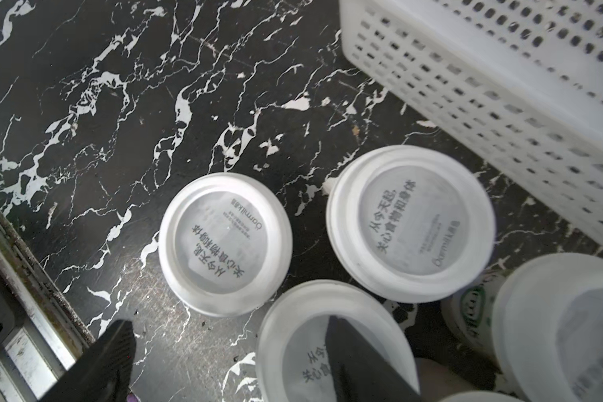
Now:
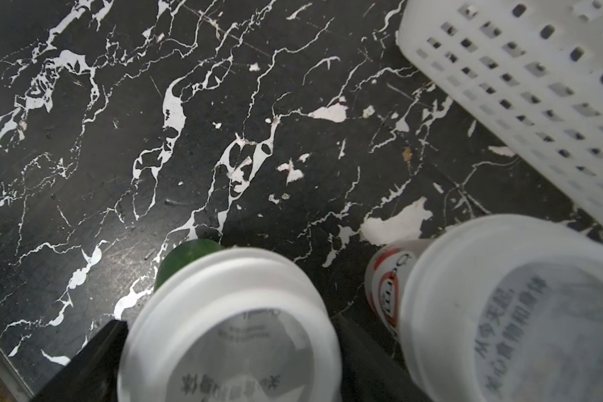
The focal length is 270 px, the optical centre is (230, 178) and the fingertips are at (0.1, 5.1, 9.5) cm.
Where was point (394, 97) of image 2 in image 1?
[345, 90]
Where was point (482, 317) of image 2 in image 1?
[375, 208]
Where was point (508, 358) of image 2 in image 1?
[392, 232]
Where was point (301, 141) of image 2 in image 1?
[276, 125]
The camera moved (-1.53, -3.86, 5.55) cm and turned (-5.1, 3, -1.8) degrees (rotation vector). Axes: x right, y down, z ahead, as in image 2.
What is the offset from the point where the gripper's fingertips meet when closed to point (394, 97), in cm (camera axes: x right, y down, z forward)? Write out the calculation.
Same point in image 1: (345, 90)
Lens distortion: small
With the camera's turn undone = (345, 90) rotated by (5.1, -3, 1.8) degrees = (335, 68)
Parallax in x = 335 − 394 = -59 px
Pixels from centre = 335 − 230 = 105 px
Depth = (focal length × move right − pixels from centre × move ahead) ÷ parallax = (270 × (-1.53) − 105 × 5.55) ÷ (-59) = (-413.1 − 582.75) ÷ (-59) = -995.85 ÷ (-59) = 16.9 cm
Right of the camera ≈ 10.3 cm
Down from the camera ≈ -4.8 cm
Offset = (right, down, depth) − fingertips = (10.3, -4.8, 16.9) − (0.1, 5.1, 9.5) = (10.2, -9.9, 7.4) cm
If I closed now, would that point be between the fingertips? no
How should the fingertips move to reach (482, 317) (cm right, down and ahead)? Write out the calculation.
Same point in image 1: (375, 208)
Lens distortion: small
With the camera's turn undone = (375, 208) rotated by (5.1, -3, 1.8) degrees = (356, 188)
Parallax in y = 188 − 317 = -129 px
Pixels from centre = 188 − 178 = 10 px
Depth = (focal length × move down − pixels from centre × move ahead) ÷ parallax = (270 × (-3.86) − 10 × 5.55) ÷ (-129) = (-1042.2 − 55.5) ÷ (-129) = -1097.7 ÷ (-129) = 8.5 cm
Right of the camera ≈ 8.0 cm
Down from the camera ≈ 4.1 cm
Offset = (right, down, depth) − fingertips = (8.0, 4.1, 8.5) − (0.1, 5.1, 9.5) = (7.9, -1.0, -1.0) cm
If I closed now, would that point be between the fingertips? no
